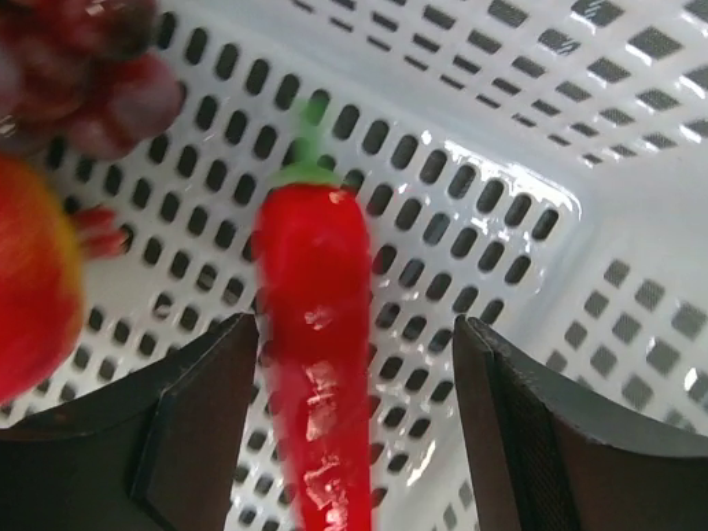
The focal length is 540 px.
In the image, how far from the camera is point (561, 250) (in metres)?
0.162

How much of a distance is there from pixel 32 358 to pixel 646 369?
0.477 ft

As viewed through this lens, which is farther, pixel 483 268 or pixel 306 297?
pixel 483 268

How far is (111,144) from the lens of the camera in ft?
0.429

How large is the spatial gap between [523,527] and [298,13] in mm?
130

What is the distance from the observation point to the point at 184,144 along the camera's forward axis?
16.2 cm

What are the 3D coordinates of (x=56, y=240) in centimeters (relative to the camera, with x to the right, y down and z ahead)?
(-7.1, -0.6, 12.9)

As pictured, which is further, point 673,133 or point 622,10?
point 673,133

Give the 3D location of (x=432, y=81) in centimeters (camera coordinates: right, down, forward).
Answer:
(2.1, -4.9, 14.4)

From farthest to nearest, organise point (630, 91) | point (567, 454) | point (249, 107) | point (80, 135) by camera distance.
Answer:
1. point (249, 107)
2. point (80, 135)
3. point (630, 91)
4. point (567, 454)

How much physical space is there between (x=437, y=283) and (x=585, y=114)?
0.225ft

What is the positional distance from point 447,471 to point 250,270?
0.323ft

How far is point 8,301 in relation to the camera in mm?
118

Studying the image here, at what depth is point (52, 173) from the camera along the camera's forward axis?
0.167m

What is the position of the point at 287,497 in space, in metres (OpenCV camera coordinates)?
(-0.024, 0.084, 0.194)

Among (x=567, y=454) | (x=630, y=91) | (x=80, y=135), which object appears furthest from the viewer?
(x=80, y=135)

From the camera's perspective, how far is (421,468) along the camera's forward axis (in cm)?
18.9

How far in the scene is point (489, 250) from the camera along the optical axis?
0.165 metres

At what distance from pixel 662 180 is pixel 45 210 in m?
0.147

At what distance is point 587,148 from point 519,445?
8.0 centimetres

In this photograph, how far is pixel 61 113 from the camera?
0.383ft

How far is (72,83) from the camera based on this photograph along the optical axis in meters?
0.111
